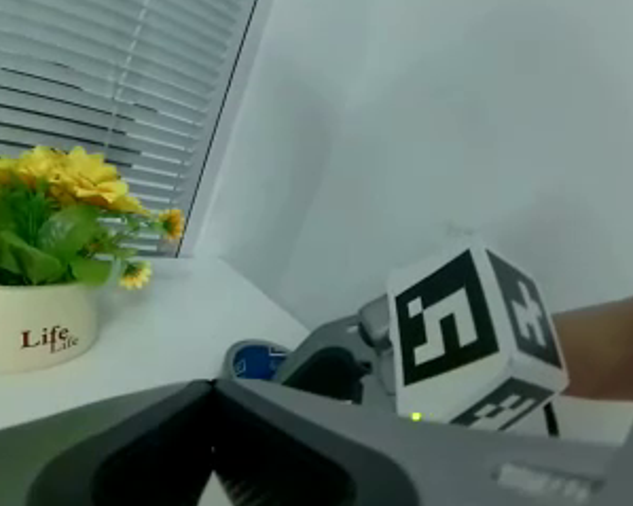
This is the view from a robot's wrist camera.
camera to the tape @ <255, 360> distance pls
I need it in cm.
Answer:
about 28.1 centimeters
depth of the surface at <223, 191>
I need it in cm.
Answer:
about 50.4 centimeters
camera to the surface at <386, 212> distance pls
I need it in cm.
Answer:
about 62.2 centimeters
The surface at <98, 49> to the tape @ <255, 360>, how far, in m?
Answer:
about 0.413 meters
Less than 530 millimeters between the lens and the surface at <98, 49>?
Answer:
yes
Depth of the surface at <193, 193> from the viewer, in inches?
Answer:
about 18.7 inches
